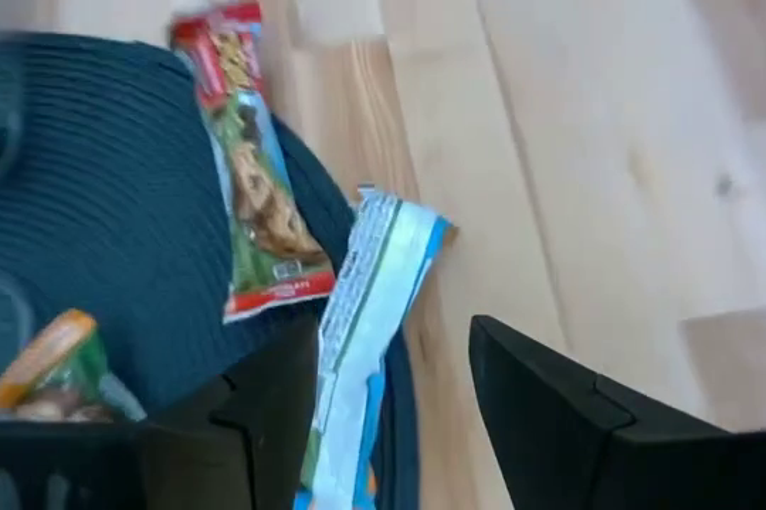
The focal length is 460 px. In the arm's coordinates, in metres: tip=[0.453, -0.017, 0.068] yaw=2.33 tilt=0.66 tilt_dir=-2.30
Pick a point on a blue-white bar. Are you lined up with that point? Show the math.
Blue-white bar: pixel (373, 306)
Where the gripper would land, going straight down: (394, 364)
Offset right in the image ≈ -0.007 m
Offset up in the image ≈ 0.016 m
Image right, in the arm's axes = (cos(yaw), sin(yaw)) = (cos(2.33), sin(2.33)) = (-0.688, 0.725)
Image up, in the arm's axes = (-sin(yaw), cos(yaw)) = (-0.725, -0.688)
Move = offset right · image right + offset up · image up = -0.007 · (-0.688, 0.725) + 0.016 · (-0.725, -0.688) = (-0.007, -0.016) m
Target = tip + move = (0.453, -0.017) + (-0.007, -0.016) = (0.446, -0.033) m
Distance to move = √((-0.007)² + (-0.016)²) = 0.017 m
Lined up (within 0.02 m)? 0.017 < 0.02, so yes
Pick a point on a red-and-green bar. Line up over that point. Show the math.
Red-and-green bar: pixel (253, 184)
Where the gripper would land, going straight down: (394, 364)
Offset right in the image ≈ -0.050 m
Offset up in the image ≈ 0.063 m
Image right, in the arm's axes = (cos(yaw), sin(yaw)) = (cos(2.33), sin(2.33)) = (-0.688, 0.725)
Image up, in the arm's axes = (-sin(yaw), cos(yaw)) = (-0.725, -0.688)
Move = offset right · image right + offset up · image up = -0.050 · (-0.688, 0.725) + 0.063 · (-0.725, -0.688) = (-0.011, -0.080) m
Target = tip + move = (0.453, -0.017) + (-0.011, -0.080) = (0.442, -0.097) m
Distance to move = √((-0.011)² + (-0.080)²) = 0.081 m
Lined up to begin with (within 0.02 m)? 0.081 ≥ 0.02, so no
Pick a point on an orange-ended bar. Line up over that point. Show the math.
Orange-ended bar: pixel (51, 360)
Where the gripper would land, going straight down: (394, 364)
Offset right in the image ≈ -0.120 m
Offset up in the image ≈ 0.000 m
Image right, in the arm's axes = (cos(yaw), sin(yaw)) = (cos(2.33), sin(2.33)) = (-0.688, 0.725)
Image up, in the arm's axes = (-sin(yaw), cos(yaw)) = (-0.725, -0.688)
Move = offset right · image right + offset up · image up = -0.120 · (-0.688, 0.725) + 0.000 · (-0.725, -0.688) = (0.083, -0.087) m
Target = tip + move = (0.453, -0.017) + (0.083, -0.087) = (0.536, -0.104) m
Distance to move = √(0.083² + (-0.087)²) = 0.120 m
Lined up to begin with (within 0.02 m)? 0.120 ≥ 0.02, so no
